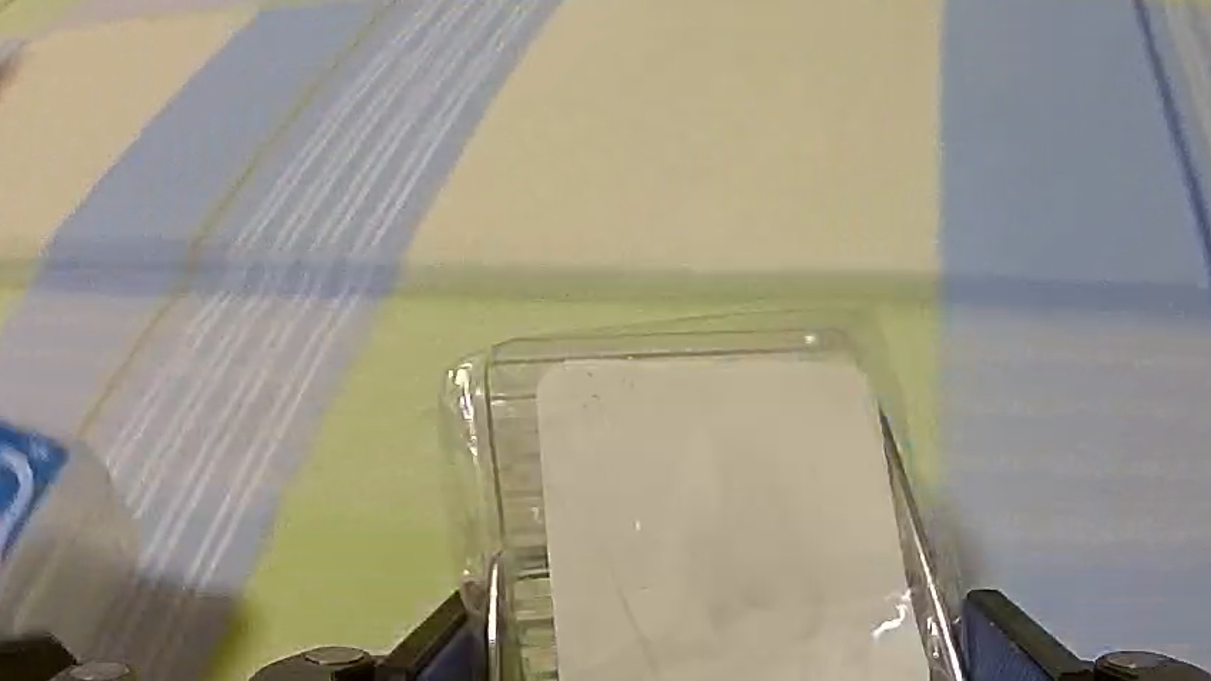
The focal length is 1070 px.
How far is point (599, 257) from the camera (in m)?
0.285
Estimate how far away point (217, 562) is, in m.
0.219
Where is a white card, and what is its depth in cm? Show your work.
Location: (721, 527)
Edge pixels: (549, 554), (898, 524)
Apparent span = sqrt((898 - 549)**2 + (554 - 524)**2) = 350 px
Physical span ~ 4.4 cm
Distance = focal length * physical span / apparent span = 1070 * 4.4 / 350 = 13.5 cm
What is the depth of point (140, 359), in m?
0.269
